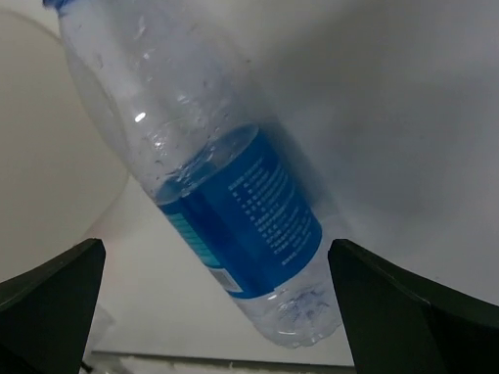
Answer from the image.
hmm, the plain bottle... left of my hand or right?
The answer is left.
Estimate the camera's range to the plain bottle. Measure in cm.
Around 17.8 cm.
